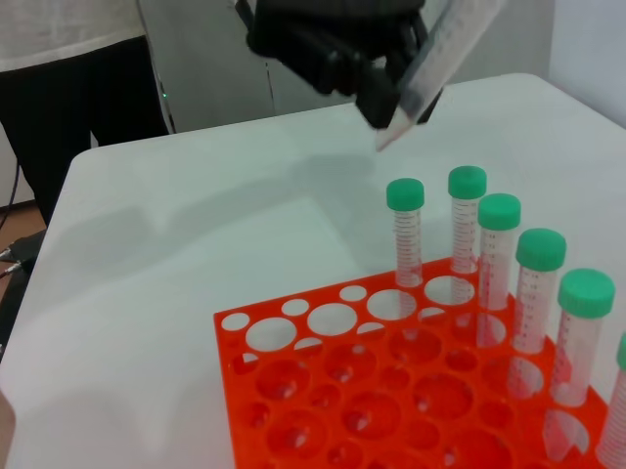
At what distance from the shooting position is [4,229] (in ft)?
6.87

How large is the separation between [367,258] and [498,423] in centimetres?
22.1

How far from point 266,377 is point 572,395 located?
157 millimetres

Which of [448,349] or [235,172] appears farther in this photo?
[235,172]

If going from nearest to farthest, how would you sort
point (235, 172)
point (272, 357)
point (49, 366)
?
point (272, 357) < point (49, 366) < point (235, 172)

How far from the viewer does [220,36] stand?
1910 mm

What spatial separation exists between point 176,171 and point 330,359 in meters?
0.39

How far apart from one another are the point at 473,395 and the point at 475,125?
1.477 ft

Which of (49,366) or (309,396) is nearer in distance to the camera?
(309,396)

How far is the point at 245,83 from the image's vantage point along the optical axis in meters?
2.01

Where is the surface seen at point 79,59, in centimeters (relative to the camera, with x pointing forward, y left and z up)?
(110.7, 44.4, 32.8)

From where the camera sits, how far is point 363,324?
1.150 ft

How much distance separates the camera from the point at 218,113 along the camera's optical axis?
2068 millimetres

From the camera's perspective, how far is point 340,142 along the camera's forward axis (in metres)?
0.68

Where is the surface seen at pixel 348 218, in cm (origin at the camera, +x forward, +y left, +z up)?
(54.6, -2.7, 1.6)

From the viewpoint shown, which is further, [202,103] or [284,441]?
[202,103]

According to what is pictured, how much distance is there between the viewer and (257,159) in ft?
2.18

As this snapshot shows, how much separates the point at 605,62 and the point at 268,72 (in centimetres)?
145.6

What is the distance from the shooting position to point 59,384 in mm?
407

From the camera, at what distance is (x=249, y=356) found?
359 mm

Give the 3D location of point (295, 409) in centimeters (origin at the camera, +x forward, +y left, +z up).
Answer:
(30.7, 1.2, -9.0)

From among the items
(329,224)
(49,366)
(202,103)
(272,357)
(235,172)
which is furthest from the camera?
(202,103)

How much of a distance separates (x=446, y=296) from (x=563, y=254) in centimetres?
11.1
